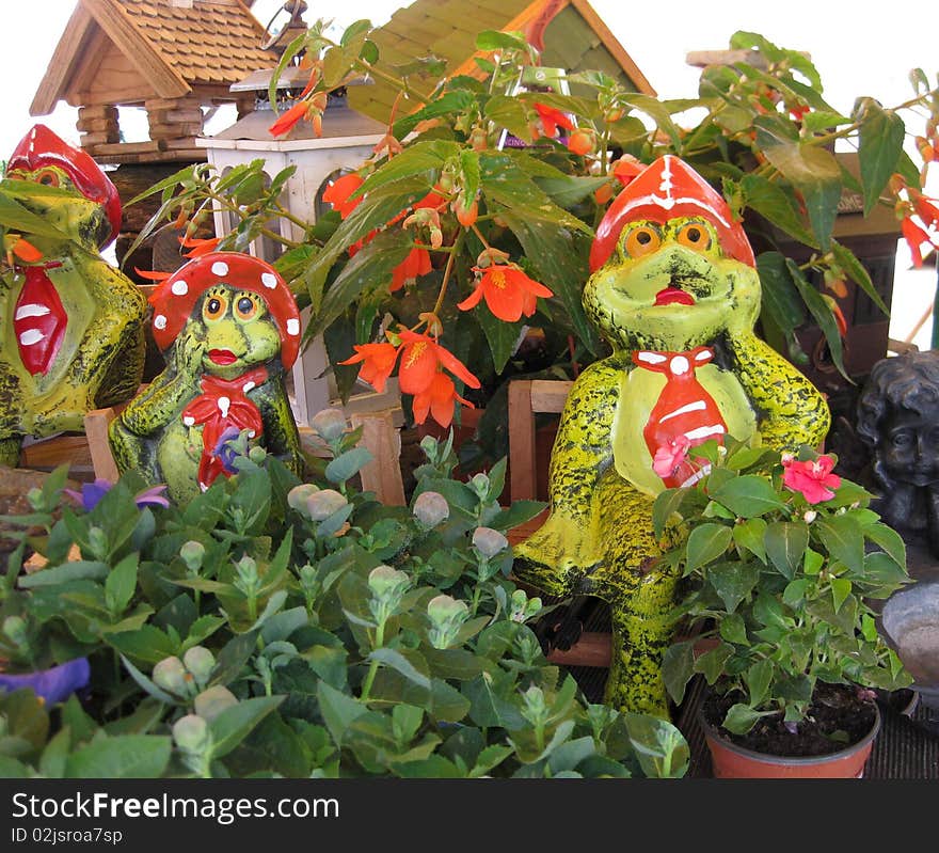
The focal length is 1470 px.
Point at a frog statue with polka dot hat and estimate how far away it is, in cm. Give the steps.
Position in the image: (659, 408)
Edge pixels: (608, 703), (702, 182)
Apparent size = √((702 - 608)² + (703 - 182)²) = 529 px
Real size ≈ 34.9 cm
Depth = focal length · real size / apparent size = 1470 · 34.9 / 529 = 97.0 cm
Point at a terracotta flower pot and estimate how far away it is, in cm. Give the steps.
Position in the image: (781, 764)
Edge pixels: (711, 758), (866, 760)
Apparent size = √((866 - 711)² + (760 - 758)²) = 155 px
Real size ≈ 9.4 cm
Depth = focal length · real size / apparent size = 1470 · 9.4 / 155 = 89.1 cm
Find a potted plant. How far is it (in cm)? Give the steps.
Position in the image: (780, 609)
Edge pixels: (758, 448), (806, 772)
Apparent size = √((806 - 758)² + (772 - 448)²) = 328 px
Real size ≈ 19.6 cm
Depth = focal length · real size / apparent size = 1470 · 19.6 / 328 = 87.8 cm
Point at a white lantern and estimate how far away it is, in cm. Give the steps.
Position in the image: (299, 200)
Edge pixels: (286, 68), (331, 405)
Apparent size = √((331 - 286)² + (405 - 68)²) = 340 px
Real size ≈ 27.7 cm
Depth = focal length · real size / apparent size = 1470 · 27.7 / 340 = 119.8 cm
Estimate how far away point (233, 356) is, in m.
0.974
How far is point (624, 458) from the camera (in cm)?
98.9
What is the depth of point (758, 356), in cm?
98.5
